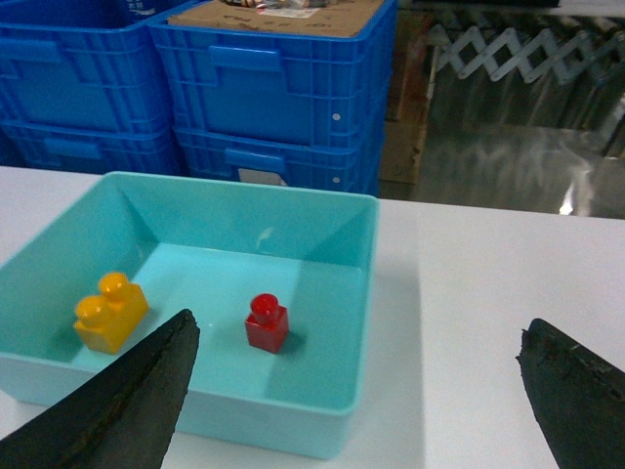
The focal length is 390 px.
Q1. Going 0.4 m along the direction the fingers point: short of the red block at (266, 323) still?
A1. No.

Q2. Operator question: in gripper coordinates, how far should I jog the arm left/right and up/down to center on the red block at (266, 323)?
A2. It's 5.9 cm to the left and 17.3 cm down.

